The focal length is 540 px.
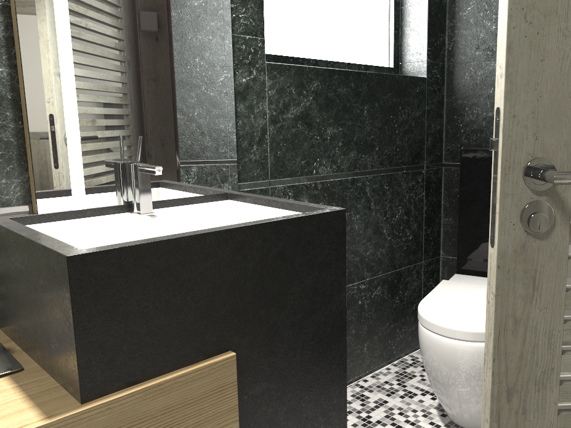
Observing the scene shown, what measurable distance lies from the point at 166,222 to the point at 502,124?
115cm

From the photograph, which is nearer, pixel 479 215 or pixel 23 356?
pixel 23 356

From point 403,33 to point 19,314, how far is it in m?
2.29

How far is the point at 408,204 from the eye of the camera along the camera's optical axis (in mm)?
2825

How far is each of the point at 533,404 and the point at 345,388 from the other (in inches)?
31.4

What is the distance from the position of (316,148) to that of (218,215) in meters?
0.66

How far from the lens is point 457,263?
279 centimetres

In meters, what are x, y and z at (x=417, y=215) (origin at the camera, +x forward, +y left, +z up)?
(2.89, -0.73, -0.01)

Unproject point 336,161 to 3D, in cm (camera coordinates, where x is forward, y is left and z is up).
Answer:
(245, -23, 24)

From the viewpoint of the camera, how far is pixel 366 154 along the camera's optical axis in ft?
8.45

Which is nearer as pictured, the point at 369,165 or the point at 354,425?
the point at 354,425

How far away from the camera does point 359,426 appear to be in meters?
2.33

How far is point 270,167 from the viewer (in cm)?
222

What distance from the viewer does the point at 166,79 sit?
6.08 ft

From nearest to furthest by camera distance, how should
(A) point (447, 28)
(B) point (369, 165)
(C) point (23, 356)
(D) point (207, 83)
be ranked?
(C) point (23, 356) < (D) point (207, 83) < (B) point (369, 165) < (A) point (447, 28)

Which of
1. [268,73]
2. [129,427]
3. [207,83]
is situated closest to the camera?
[129,427]

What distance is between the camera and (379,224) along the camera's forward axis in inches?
106

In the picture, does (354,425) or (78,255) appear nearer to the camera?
(78,255)

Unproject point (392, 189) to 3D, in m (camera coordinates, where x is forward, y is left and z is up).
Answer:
(2.73, -0.55, 0.12)

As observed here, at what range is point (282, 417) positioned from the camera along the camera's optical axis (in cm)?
158

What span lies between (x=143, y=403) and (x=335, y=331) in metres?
0.63

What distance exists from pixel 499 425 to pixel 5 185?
1449mm

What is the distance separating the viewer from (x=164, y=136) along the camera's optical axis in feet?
6.15
